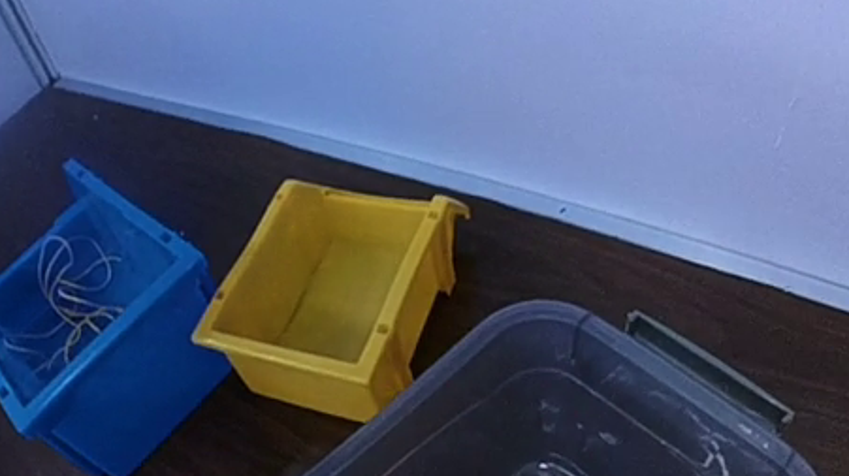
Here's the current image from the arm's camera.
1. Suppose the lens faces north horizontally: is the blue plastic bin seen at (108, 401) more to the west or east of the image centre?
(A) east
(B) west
B
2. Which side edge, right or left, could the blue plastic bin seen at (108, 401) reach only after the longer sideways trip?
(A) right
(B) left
A
